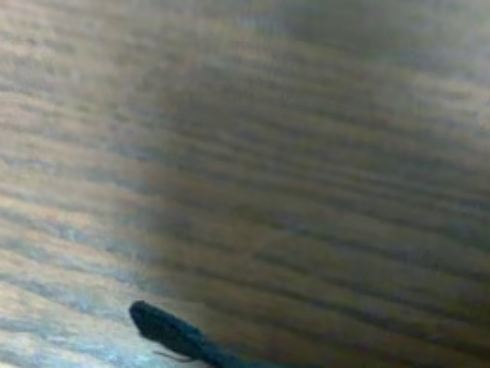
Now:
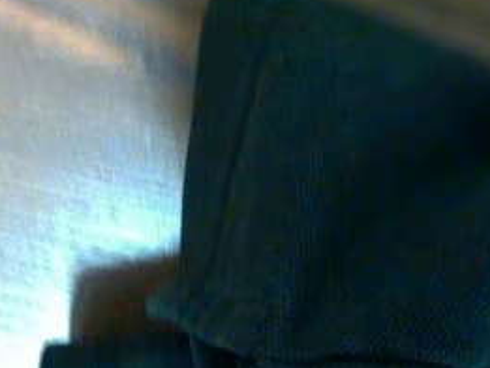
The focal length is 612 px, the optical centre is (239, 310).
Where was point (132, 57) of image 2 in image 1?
out of view
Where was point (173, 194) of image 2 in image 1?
out of view
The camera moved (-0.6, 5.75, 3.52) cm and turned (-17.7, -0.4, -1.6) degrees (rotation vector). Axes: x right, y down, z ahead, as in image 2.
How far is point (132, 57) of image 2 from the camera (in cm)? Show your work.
Match in image 1: out of view, so can't triangulate
Depth ≈ 15.7 cm
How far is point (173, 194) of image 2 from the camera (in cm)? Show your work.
Match in image 1: out of view, so can't triangulate
Depth ≈ 16.9 cm
